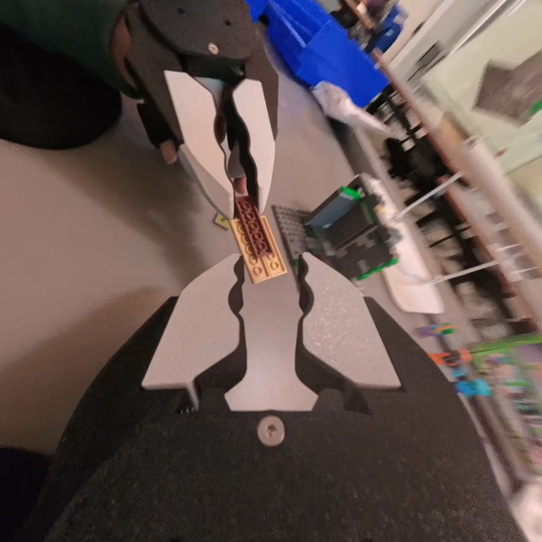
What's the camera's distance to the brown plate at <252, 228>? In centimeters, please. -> It's roughly 16.5 cm from the lens.
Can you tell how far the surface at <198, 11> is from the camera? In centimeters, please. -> It's 13.8 cm away.
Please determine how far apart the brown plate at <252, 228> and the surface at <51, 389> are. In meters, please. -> It's about 0.147 m.
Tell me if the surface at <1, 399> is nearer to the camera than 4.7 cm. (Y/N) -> N.
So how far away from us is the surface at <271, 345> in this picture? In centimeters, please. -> 20.6 cm or so.
